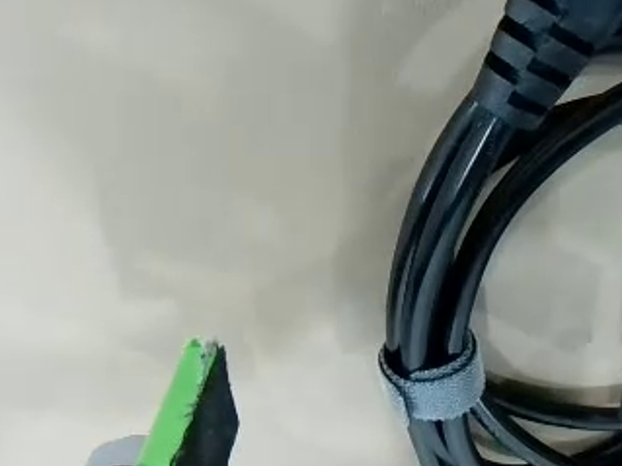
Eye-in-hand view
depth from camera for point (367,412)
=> 6.7 in.
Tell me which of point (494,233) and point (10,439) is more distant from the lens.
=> Point (10,439).
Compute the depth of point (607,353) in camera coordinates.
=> 6.1 in.
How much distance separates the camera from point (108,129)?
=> 5.5 in.
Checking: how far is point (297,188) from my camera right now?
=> 5.6 in.
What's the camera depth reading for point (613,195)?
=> 5.4 in.
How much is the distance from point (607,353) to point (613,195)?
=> 1.7 in.
